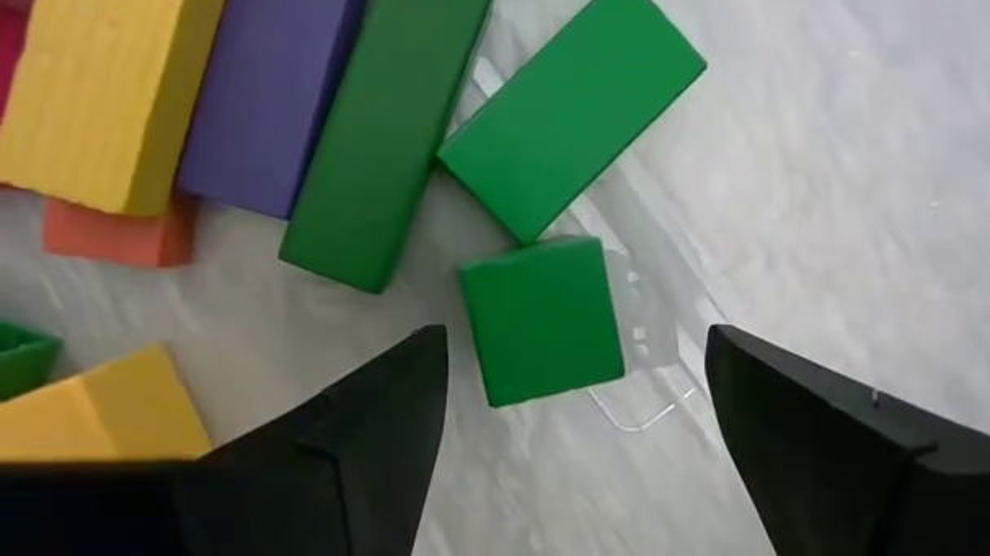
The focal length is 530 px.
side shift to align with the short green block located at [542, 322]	Left by 0.6 cm
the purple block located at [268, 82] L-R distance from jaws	Left by 6.9 cm
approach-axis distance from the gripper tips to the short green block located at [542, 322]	1.2 cm
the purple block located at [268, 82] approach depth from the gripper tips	3.3 cm
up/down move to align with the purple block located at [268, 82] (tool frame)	Up by 5.2 cm
